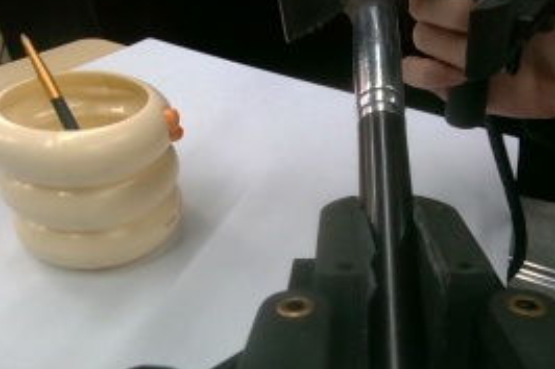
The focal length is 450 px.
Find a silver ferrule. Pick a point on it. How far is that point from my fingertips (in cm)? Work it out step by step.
Where the fingertips would meet: at (380, 236), depth ≈ 11.4 cm
Silver ferrule: at (376, 40), depth ≈ 12.2 cm
Forward = object depth − fingertip depth = 12.2 − 11.4 = 0.8 cm
Right of the fingertips ≈ 0.0 cm
Down from the fingertips ≈ -5.2 cm
Distance = √(forward² + right² + down²) = √(0.8² + 0.0² + (-5.2)²) = 5.3 cm
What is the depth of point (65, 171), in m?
0.241
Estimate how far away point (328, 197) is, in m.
0.389
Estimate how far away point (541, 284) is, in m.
1.337
